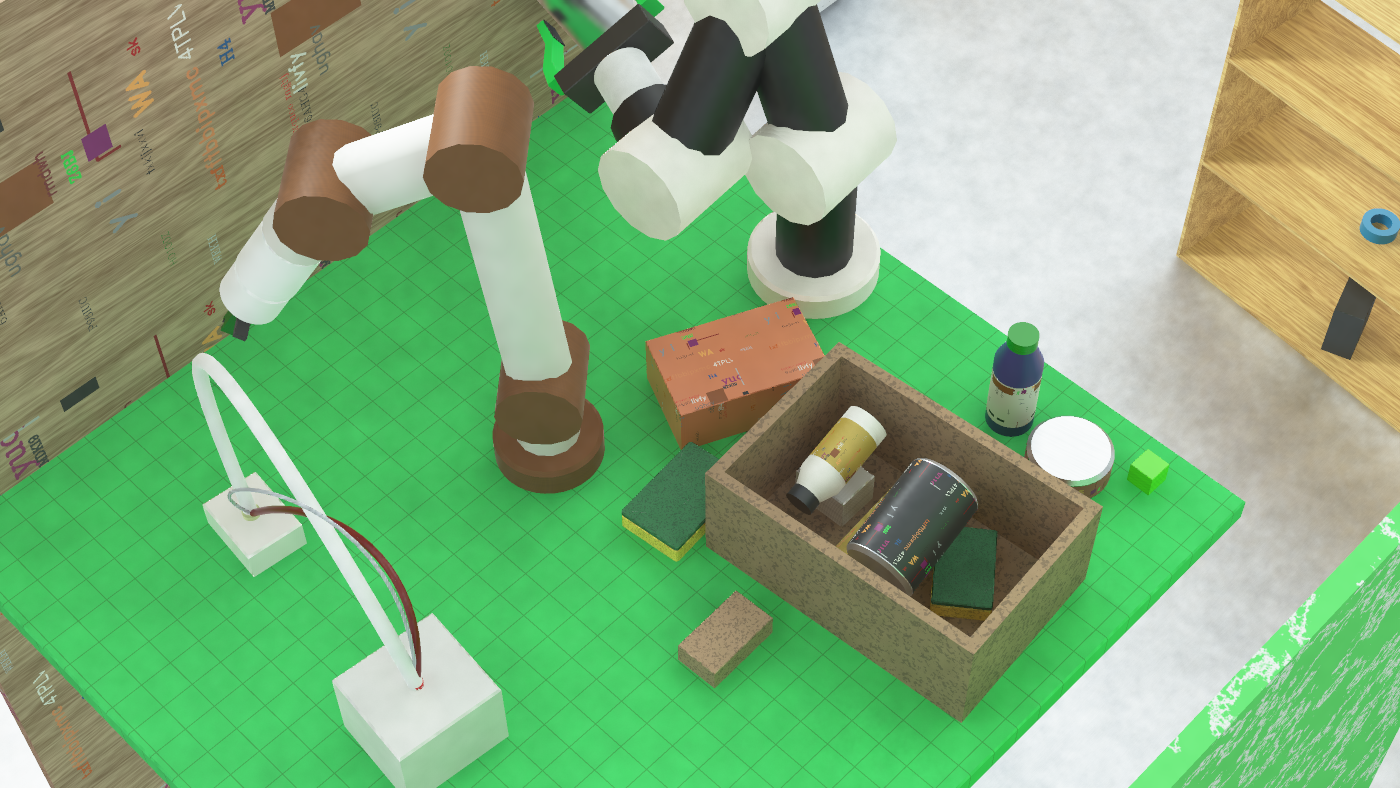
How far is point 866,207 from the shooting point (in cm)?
362.4

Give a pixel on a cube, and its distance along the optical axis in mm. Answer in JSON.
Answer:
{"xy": [1148, 472], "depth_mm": 2097}

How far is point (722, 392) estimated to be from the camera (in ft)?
6.950

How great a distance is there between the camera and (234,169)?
82.81 inches

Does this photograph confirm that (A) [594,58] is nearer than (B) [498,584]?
No

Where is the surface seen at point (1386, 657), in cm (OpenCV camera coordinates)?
(57.4, 22.0, 181.8)

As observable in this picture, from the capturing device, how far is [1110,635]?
2019 mm

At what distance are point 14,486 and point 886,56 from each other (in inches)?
82.67

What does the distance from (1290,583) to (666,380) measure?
4.597ft

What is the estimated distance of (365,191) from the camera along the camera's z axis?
1.823m

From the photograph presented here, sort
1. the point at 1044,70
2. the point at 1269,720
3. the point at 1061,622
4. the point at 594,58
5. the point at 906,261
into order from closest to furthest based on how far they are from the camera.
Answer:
the point at 1269,720 < the point at 1061,622 < the point at 594,58 < the point at 906,261 < the point at 1044,70

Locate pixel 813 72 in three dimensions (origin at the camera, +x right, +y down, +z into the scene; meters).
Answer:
(0.107, -0.304, 2.054)

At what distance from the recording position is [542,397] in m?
2.008

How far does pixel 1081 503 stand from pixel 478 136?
2.104 feet

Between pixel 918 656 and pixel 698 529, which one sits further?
pixel 698 529

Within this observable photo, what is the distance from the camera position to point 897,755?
6.376 feet

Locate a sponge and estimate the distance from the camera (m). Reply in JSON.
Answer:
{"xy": [966, 576], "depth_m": 2.024}

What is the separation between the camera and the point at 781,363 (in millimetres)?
2140

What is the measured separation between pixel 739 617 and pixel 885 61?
2.019 m
